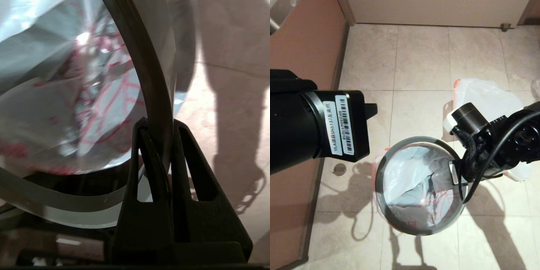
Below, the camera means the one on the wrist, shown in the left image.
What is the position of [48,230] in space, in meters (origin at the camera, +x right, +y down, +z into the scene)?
(-0.154, 0.171, 0.436)

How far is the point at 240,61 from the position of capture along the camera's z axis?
438 mm

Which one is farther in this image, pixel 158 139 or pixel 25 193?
pixel 25 193

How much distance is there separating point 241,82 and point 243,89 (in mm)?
19

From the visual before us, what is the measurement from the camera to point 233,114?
0.518 metres

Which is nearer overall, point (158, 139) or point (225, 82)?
point (158, 139)

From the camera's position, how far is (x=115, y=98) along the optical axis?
236mm

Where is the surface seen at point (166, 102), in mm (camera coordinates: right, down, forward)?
(12, -13, 94)

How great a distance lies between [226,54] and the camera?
1.422ft

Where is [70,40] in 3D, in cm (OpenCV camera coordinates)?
(-7.9, -11.5, 30.0)

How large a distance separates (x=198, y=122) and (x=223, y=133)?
0.237ft

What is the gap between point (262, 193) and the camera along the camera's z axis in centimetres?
68.4

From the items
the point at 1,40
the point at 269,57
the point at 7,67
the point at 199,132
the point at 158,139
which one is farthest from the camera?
the point at 199,132

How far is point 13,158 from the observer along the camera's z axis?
25.9cm

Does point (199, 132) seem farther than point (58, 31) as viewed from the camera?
Yes

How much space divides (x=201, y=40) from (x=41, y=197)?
0.364 meters

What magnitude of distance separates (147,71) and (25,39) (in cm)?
22.3

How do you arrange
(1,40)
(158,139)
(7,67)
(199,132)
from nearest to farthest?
1. (158,139)
2. (1,40)
3. (7,67)
4. (199,132)

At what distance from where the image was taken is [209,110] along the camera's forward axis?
51.9 centimetres

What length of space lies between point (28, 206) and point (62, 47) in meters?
0.185

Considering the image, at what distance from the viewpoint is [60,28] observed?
0.944 feet

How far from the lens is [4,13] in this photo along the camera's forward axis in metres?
0.214

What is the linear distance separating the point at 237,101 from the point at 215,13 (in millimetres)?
185
